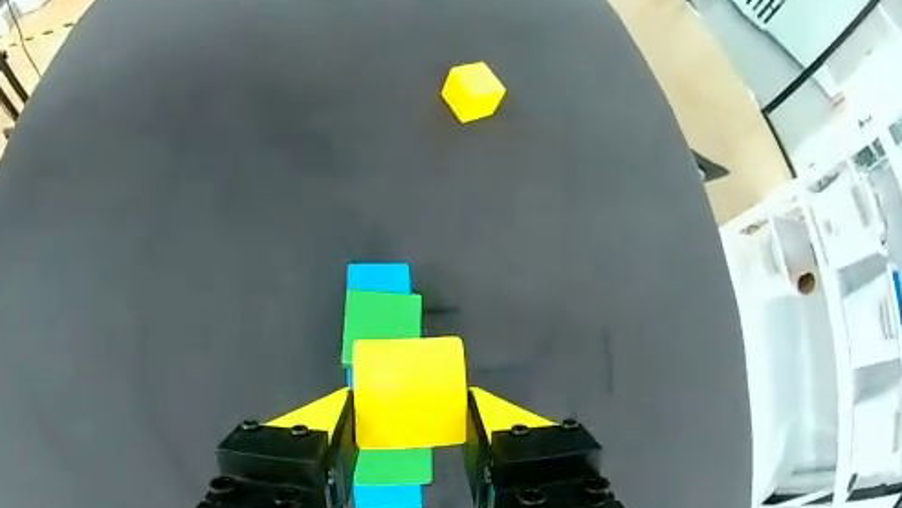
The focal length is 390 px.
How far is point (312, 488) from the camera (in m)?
0.065
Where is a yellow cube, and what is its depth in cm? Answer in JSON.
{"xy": [472, 90], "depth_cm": 24.9}
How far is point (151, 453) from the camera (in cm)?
15.0
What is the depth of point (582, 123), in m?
0.305
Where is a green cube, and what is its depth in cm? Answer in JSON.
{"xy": [373, 316], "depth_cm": 14.9}
